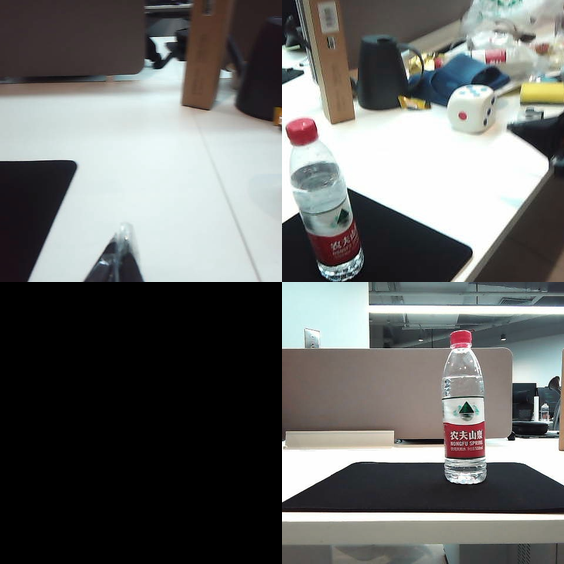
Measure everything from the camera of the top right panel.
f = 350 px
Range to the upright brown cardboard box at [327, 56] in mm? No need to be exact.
812 mm.
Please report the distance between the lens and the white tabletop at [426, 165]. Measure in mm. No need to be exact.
683 mm.
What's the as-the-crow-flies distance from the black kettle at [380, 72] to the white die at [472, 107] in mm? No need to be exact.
275 mm.
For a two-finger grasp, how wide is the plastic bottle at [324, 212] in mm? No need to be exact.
59 mm.
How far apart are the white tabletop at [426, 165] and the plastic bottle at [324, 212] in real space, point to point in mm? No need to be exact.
335 mm.
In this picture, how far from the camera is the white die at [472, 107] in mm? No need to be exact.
725 mm.
